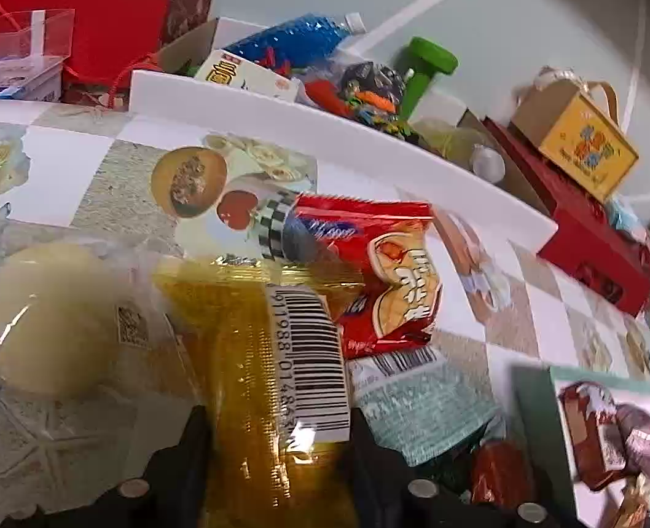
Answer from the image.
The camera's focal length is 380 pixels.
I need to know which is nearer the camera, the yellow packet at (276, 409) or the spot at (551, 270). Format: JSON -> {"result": "yellow packet at (276, 409)"}
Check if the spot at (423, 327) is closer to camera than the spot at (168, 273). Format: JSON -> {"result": false}
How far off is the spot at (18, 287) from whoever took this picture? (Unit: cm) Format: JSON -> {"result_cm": 8.8}
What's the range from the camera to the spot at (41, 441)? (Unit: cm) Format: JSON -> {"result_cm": 9.3}
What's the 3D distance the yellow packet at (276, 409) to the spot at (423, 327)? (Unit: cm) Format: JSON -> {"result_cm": 8.6}
